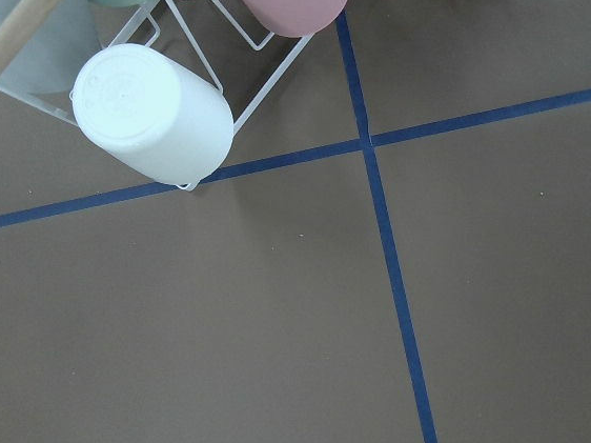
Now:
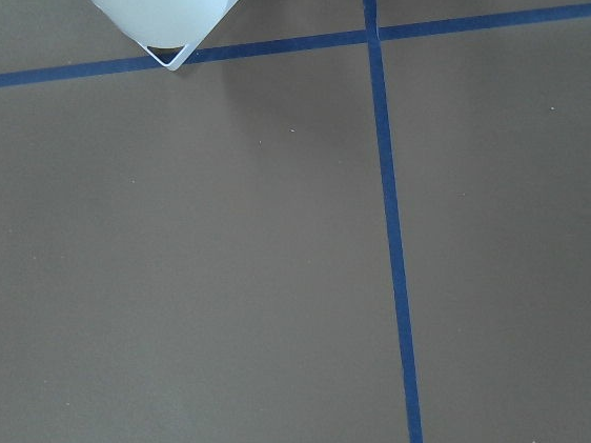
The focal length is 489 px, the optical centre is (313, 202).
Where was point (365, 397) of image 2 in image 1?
out of view
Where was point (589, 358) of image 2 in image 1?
out of view
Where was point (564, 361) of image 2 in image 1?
[588, 439]
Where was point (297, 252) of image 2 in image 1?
[315, 349]
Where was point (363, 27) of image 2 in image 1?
[357, 137]
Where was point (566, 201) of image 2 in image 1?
[567, 280]
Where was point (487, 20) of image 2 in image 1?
[470, 119]
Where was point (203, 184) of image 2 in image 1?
[223, 292]
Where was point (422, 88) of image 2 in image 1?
[417, 186]
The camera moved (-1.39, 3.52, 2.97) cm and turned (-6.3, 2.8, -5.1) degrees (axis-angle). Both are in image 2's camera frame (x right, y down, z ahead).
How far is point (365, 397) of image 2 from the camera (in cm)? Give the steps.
Match in image 1: out of view, so can't triangulate
Estimated depth ≈ 37.3 cm
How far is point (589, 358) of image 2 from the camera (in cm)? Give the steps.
Match in image 1: out of view, so can't triangulate
Estimated depth ≈ 36.7 cm
